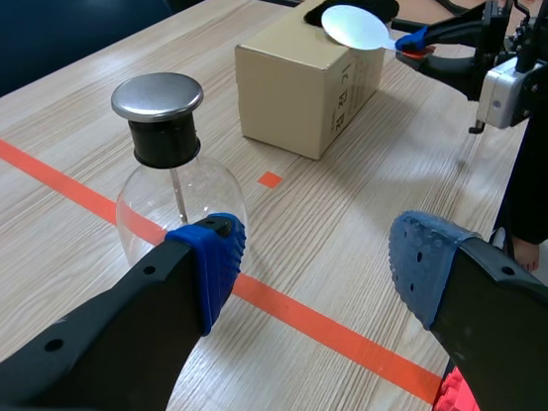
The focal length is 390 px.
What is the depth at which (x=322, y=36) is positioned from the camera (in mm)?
384

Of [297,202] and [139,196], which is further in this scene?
[297,202]

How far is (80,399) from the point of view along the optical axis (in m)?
0.07

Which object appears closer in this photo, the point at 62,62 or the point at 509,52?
the point at 509,52

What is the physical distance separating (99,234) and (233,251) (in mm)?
263

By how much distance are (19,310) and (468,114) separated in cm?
50.2

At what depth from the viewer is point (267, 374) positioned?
0.26m

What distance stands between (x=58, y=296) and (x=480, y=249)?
1.012ft

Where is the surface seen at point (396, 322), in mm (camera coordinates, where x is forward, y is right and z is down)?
(283, 91, 86)

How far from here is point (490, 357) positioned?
91mm

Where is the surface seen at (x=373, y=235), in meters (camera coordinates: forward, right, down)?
(0.341, 0.087, 0.026)

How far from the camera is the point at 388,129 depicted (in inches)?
17.75

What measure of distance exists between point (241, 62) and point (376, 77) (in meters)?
0.19

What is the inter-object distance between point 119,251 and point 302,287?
15.9cm

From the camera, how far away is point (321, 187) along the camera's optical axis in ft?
1.26

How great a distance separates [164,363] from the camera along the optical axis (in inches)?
3.83

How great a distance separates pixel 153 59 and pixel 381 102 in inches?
13.29

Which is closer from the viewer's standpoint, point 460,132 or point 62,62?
point 460,132

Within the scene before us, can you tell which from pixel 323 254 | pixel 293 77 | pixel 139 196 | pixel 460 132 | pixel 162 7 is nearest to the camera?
pixel 139 196

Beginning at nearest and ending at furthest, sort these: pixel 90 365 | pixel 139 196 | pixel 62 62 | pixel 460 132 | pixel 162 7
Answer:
pixel 90 365 < pixel 139 196 < pixel 460 132 < pixel 62 62 < pixel 162 7

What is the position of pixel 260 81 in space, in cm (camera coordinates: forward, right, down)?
(38.5, -1.3, -12.2)

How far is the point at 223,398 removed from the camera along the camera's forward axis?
9.82 inches

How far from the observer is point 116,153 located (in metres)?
0.43
